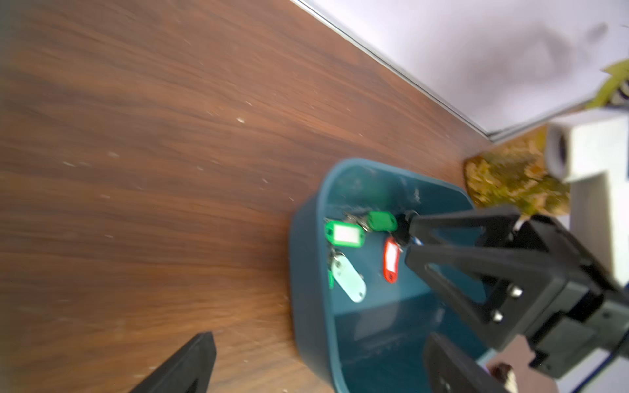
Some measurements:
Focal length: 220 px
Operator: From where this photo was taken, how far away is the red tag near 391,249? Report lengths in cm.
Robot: 25.5 cm.
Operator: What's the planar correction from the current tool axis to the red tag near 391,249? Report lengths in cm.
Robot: 8.9 cm to the right, 6.3 cm down.
